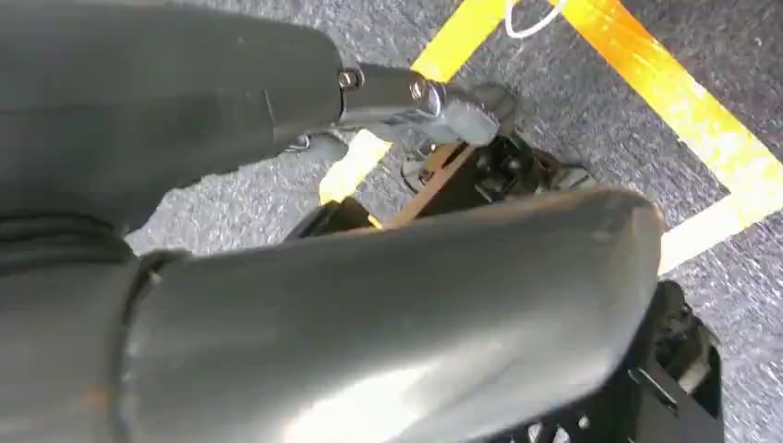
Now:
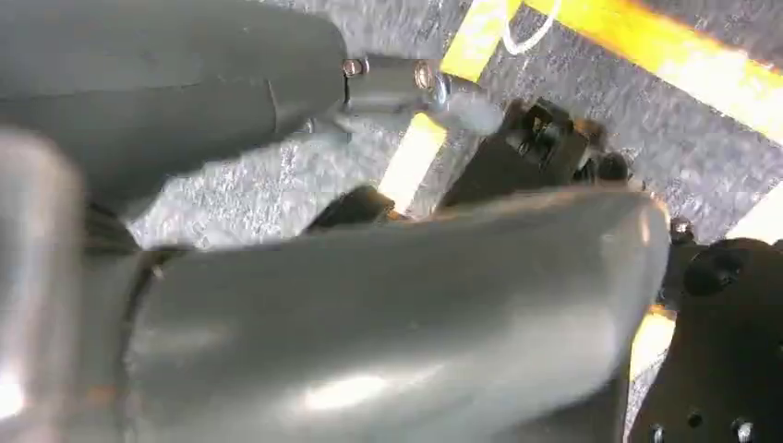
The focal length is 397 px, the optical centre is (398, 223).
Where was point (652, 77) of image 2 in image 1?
[630, 91]
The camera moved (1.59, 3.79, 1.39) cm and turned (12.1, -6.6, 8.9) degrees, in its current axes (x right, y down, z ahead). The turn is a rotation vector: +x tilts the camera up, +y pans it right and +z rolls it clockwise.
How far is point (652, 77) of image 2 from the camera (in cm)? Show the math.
Match in image 1: (630, 91)
Lens distortion: small
Without the rotation = (630, 91) rotated by (-12.1, 6.6, -8.9) degrees = (662, 135)
Parallax in y = 135 - 77 = 58 px
Pixels from centre = 135 - 223 = -88 px
Depth = (focal length * move down - pixels from centre * move ahead) / parallax = (397 * 3.79 - (-88) * 1.39) / 58 = (1504.63 - (-122.32)) / 58 = 1626.95 / 58 = 28.1 cm
